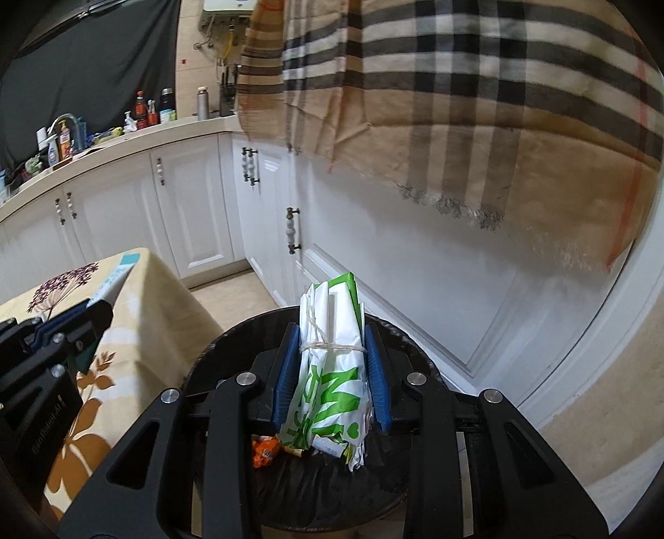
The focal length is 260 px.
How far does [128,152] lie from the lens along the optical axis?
26.03 inches

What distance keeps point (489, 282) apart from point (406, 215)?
0.136m

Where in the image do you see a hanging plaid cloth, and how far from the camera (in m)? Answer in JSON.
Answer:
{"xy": [477, 103], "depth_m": 0.145}

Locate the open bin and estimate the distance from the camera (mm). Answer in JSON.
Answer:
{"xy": [233, 344], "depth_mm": 295}

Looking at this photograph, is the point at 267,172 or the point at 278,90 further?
the point at 267,172

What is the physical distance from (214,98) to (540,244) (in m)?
1.615

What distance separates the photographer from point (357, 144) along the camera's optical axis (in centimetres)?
26.3

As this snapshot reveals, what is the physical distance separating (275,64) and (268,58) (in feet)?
0.066

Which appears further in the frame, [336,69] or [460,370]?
[460,370]

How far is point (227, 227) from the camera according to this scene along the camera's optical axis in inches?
43.86

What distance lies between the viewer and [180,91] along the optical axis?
1020 millimetres

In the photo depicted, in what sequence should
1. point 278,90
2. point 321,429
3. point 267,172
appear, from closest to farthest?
point 321,429 < point 278,90 < point 267,172

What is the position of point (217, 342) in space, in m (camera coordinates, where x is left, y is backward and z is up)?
(0.140, -0.278, -0.091)

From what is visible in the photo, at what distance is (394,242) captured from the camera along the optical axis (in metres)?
0.349

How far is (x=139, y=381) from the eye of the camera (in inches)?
5.75

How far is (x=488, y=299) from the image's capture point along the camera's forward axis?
0.805 feet

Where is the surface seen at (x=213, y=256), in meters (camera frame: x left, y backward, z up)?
(0.584, -1.151, 0.051)

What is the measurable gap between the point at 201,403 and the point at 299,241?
1.800ft

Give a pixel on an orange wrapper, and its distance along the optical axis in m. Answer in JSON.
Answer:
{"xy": [263, 451], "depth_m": 0.249}

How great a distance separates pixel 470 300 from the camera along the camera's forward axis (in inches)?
10.53
